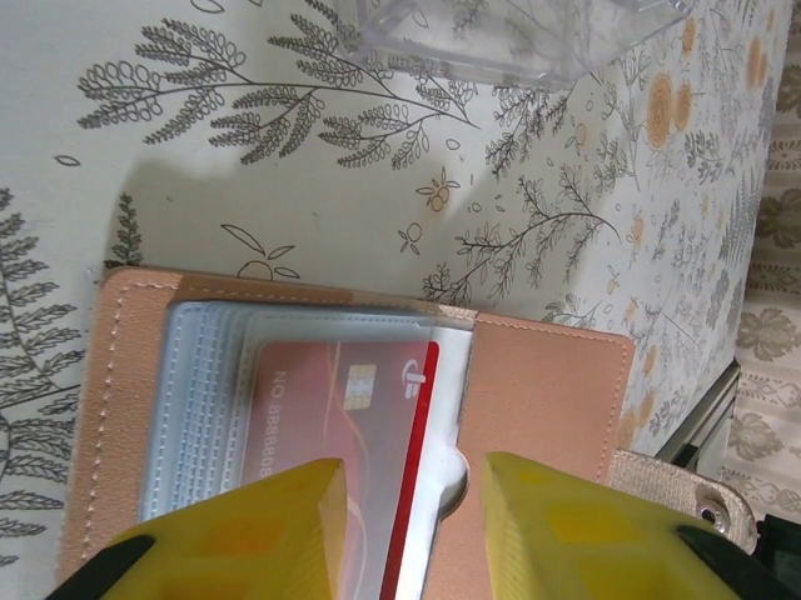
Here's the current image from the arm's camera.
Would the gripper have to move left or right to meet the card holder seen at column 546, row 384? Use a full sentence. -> From the hand's current position, the card holder seen at column 546, row 384 is to the right.
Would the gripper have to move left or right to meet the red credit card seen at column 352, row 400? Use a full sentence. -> From the hand's current position, the red credit card seen at column 352, row 400 is to the left.
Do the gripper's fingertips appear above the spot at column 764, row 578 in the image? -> Yes.
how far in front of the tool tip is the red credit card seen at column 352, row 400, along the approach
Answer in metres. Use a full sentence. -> In the gripper's forward direction, the gap from the tips to the red credit card seen at column 352, row 400 measures 0.023 m.
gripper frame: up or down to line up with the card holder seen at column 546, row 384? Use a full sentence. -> To aim directly at the card holder seen at column 546, row 384, the end effector must shift, in its own frame, down.
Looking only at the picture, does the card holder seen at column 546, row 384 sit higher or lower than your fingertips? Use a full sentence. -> In the picture, the card holder seen at column 546, row 384 appears higher than the fingertips.
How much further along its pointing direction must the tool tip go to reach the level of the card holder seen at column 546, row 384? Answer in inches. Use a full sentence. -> Along where the gripper points, the separation between its tips and the card holder seen at column 546, row 384 is 2.3 in.
